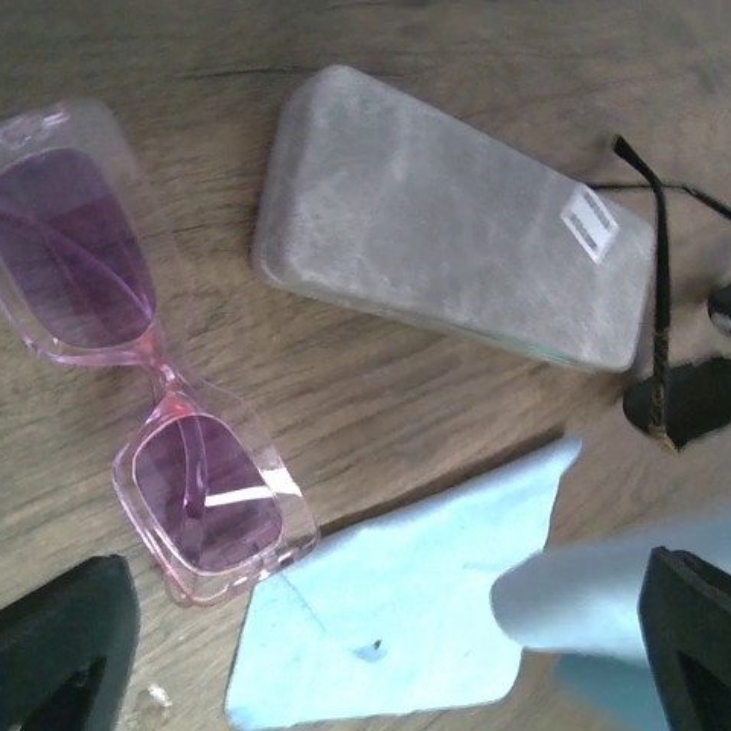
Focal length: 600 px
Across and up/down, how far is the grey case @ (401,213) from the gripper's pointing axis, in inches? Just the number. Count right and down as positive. [0.2, -1.5]
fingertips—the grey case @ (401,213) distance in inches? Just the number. 4.9
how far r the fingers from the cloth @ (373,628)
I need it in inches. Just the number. 6.0
